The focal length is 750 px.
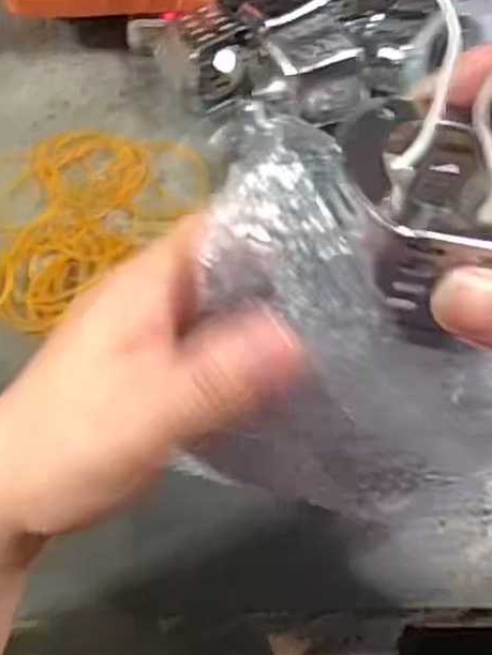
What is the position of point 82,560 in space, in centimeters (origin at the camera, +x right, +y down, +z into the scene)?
(-7.6, 10.5, 34.5)

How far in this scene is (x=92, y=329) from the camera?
0.22 m

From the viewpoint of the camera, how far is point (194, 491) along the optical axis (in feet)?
1.20

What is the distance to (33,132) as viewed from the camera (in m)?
0.43

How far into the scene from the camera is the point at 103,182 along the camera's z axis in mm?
414

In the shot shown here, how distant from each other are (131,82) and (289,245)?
298 mm

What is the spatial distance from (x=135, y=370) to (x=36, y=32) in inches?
13.28

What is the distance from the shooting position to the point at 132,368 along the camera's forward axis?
0.682 feet

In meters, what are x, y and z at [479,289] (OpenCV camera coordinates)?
(0.050, -0.009, 0.178)

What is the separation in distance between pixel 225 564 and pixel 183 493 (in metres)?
0.04

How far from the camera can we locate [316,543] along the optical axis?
36.3 centimetres

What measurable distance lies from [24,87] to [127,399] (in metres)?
0.31

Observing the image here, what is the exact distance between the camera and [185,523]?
36.1 centimetres

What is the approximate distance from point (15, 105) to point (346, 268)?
31.5 cm

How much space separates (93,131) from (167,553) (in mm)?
238

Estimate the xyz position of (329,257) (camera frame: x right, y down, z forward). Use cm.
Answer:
(2.0, -1.8, 19.4)

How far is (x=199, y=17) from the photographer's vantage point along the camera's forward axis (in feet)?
1.37

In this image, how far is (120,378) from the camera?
0.21m
